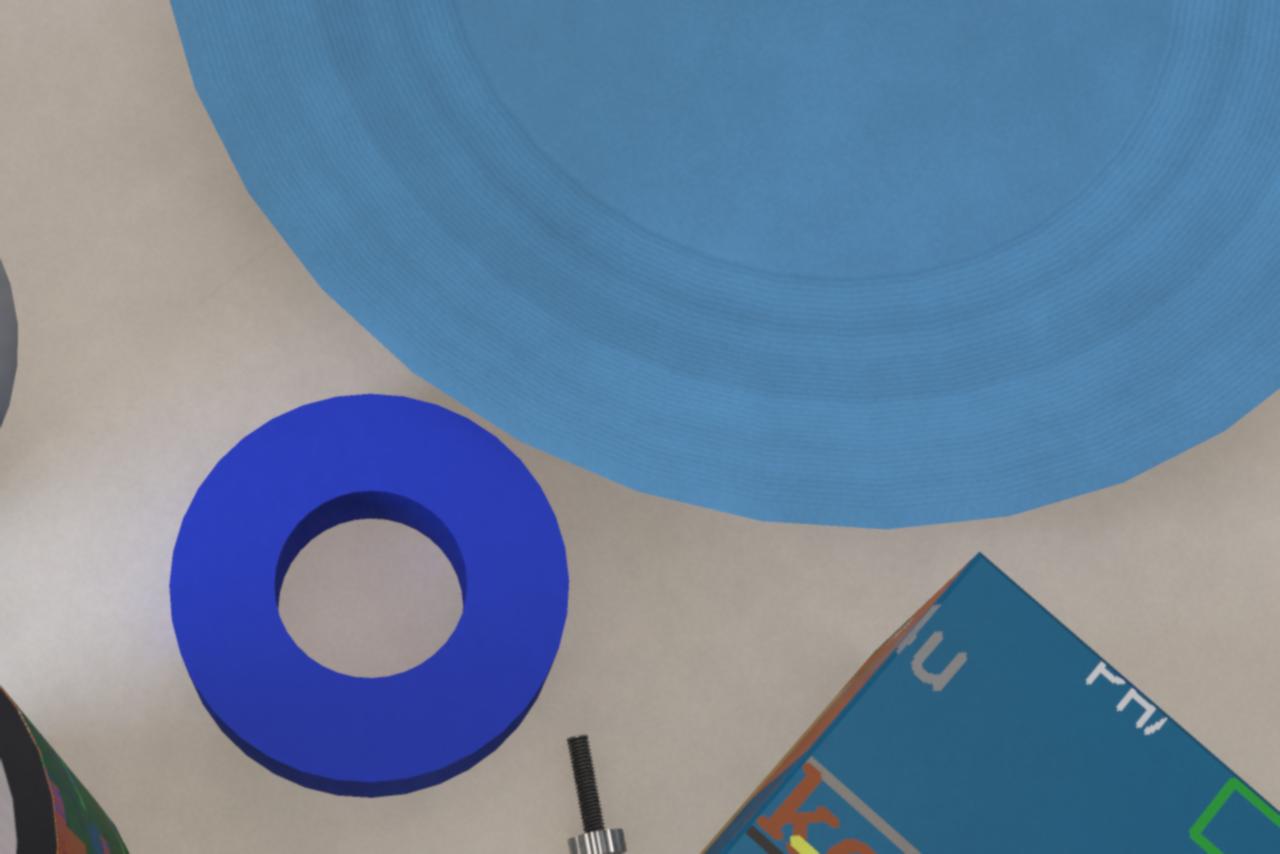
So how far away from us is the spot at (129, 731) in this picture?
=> About 15.6 in
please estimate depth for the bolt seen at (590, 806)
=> About 15.6 in
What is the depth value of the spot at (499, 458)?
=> About 15.7 in
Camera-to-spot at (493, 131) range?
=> About 16.9 in
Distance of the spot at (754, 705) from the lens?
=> About 16.1 in
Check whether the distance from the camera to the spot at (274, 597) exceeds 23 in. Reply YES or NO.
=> NO
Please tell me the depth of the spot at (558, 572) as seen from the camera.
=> About 15.5 in
